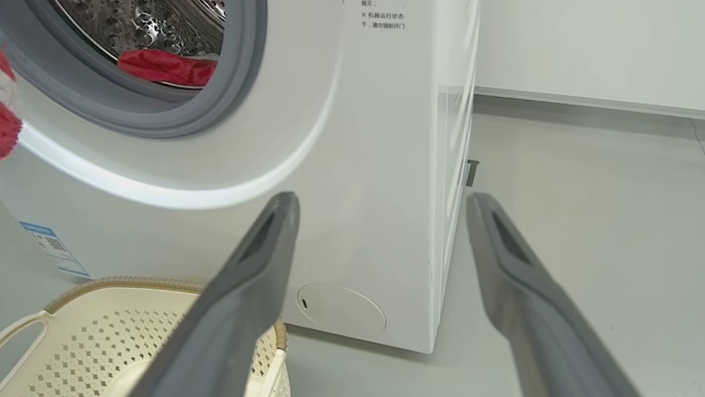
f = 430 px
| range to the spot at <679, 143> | 31.3 in |
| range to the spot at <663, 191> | 28.0 in |
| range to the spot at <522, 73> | 32.2 in |
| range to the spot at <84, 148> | 17.8 in |
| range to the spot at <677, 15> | 25.7 in |
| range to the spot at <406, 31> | 9.9 in |
